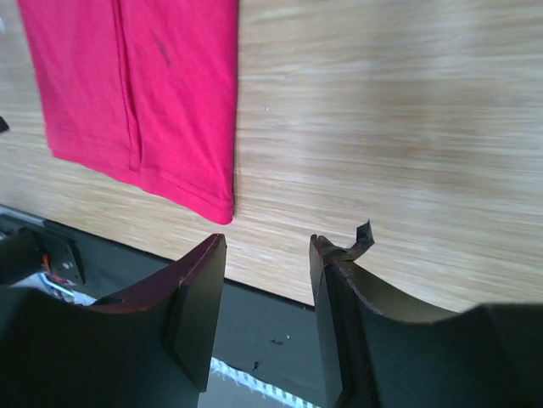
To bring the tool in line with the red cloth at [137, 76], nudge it left.
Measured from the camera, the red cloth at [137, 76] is 25 centimetres away.
